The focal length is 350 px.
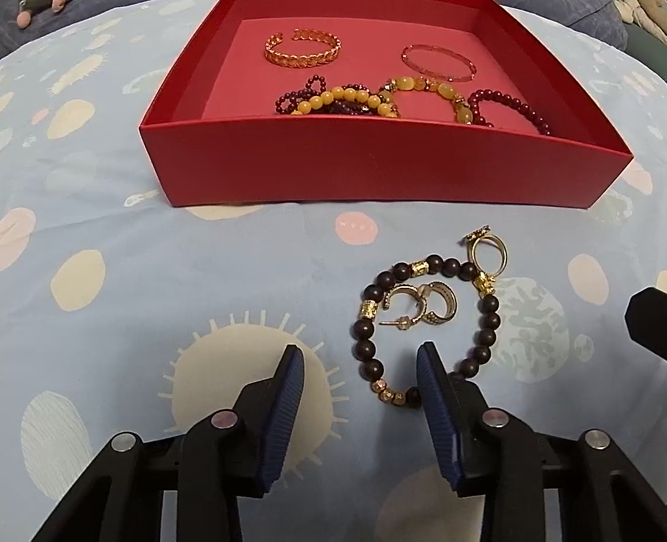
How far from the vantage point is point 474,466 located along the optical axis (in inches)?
2.54

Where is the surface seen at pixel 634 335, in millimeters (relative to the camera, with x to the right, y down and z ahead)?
(97, 22, 82)

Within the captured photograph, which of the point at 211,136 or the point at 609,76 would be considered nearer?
the point at 211,136

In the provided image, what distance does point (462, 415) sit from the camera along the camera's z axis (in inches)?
3.11

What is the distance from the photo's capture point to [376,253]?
0.153 m

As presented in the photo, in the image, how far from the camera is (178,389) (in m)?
0.120

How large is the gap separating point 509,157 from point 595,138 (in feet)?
0.289

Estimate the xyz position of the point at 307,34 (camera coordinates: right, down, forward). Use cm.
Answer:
(-2.5, -19.6, 24.5)

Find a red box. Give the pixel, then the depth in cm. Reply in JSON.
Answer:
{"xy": [373, 164], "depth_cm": 14.3}

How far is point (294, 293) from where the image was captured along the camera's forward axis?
5.57 inches

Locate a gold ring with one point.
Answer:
[486,249]

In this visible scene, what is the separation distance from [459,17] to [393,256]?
28.9cm

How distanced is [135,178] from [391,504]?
7.70 inches

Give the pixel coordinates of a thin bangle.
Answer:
(437,60)

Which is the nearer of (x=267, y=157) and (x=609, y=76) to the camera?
(x=267, y=157)

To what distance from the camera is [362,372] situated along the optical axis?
0.419ft

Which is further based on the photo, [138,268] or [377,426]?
[138,268]

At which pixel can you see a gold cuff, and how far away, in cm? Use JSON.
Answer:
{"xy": [303, 46], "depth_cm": 24.1}

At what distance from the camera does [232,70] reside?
0.716 ft

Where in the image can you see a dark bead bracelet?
(430, 327)

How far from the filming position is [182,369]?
124 mm

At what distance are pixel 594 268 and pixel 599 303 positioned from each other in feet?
0.072
